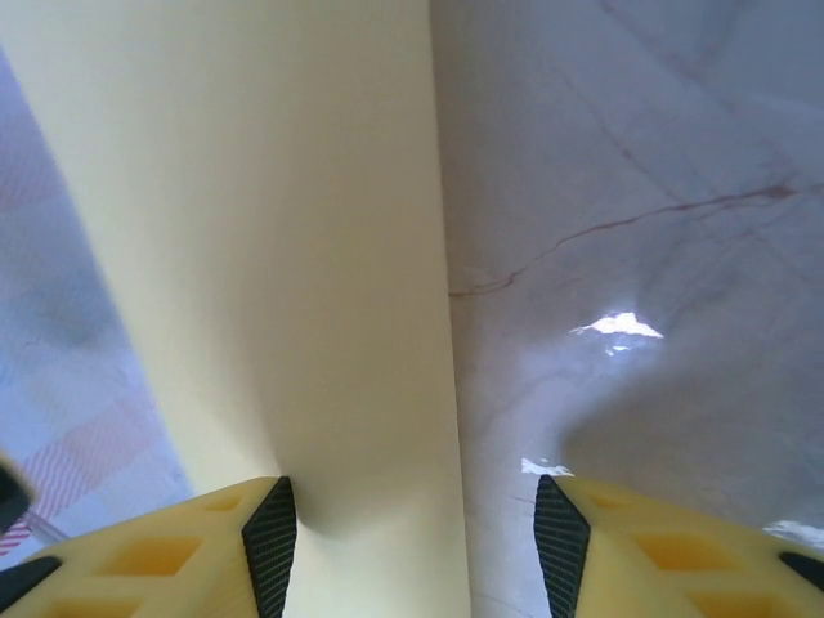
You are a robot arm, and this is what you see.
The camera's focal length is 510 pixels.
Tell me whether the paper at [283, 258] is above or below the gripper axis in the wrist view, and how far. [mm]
up 37

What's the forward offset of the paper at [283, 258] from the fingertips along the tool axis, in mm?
28

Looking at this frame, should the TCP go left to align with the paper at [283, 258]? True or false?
True

